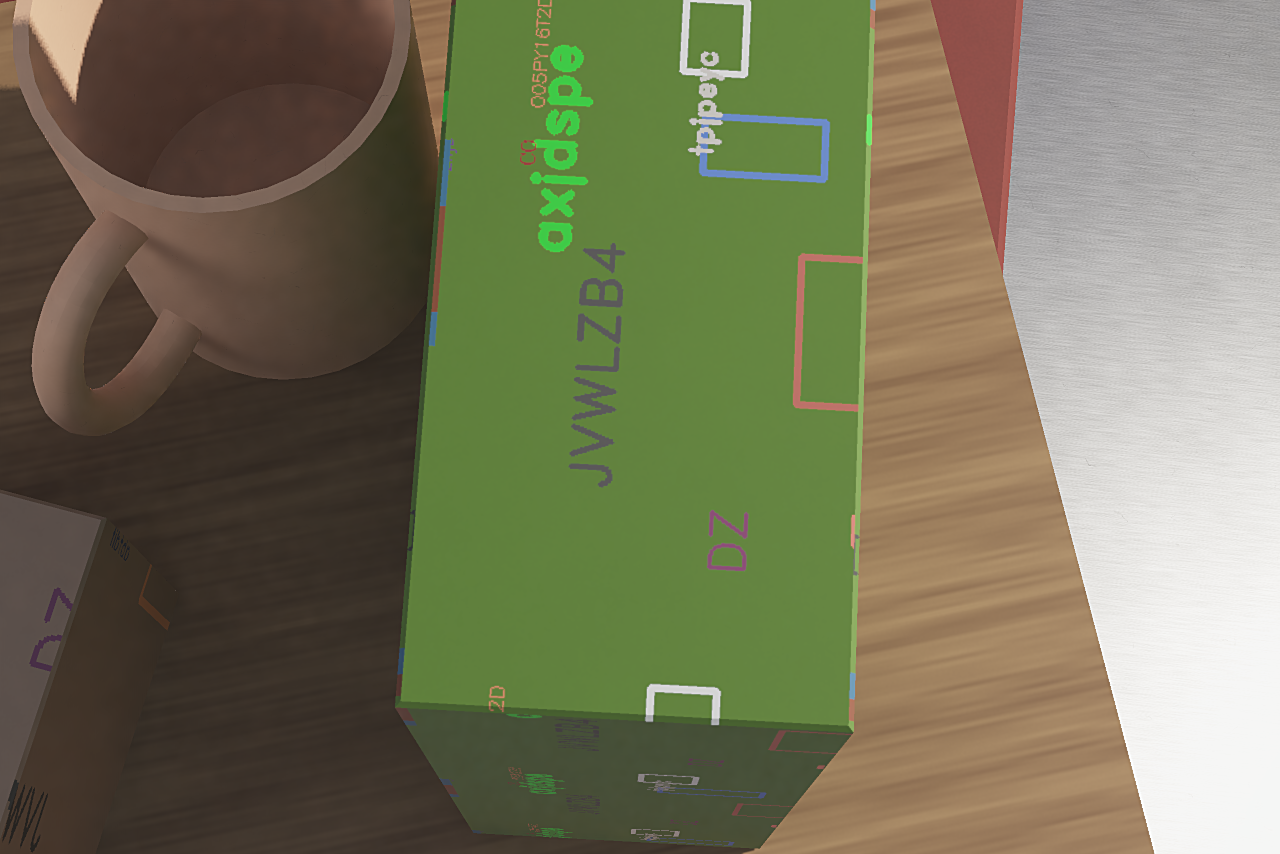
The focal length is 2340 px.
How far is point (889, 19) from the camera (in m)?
0.570
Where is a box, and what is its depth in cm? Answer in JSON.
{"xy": [641, 416], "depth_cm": 33.3}
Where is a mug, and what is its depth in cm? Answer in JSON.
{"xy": [231, 132], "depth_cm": 55.6}
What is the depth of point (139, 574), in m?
0.491
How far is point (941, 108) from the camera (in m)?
0.565
